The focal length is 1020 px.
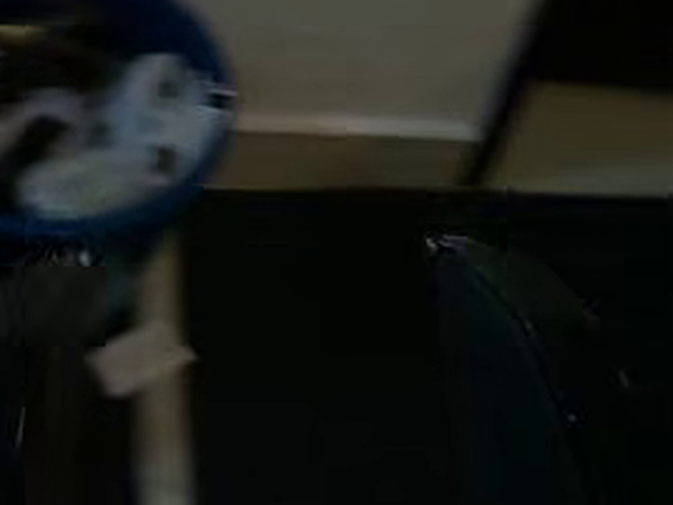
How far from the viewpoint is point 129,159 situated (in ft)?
2.59

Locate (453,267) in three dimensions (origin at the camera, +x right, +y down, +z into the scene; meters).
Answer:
(0.012, 0.001, 0.107)

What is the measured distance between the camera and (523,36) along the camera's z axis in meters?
1.06

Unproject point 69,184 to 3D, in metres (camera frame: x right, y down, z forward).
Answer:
(-0.206, -0.052, 0.776)

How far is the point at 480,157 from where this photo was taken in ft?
3.91

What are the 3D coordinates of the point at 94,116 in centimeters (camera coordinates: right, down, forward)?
(-19.9, -11.1, 82.6)

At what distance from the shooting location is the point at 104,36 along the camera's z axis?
87.2cm

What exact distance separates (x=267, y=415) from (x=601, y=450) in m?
0.94

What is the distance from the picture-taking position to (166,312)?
40.98 inches

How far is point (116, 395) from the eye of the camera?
97.6 cm

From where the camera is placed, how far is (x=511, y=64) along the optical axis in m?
1.09

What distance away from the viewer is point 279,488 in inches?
37.81

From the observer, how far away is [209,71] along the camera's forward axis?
0.84m
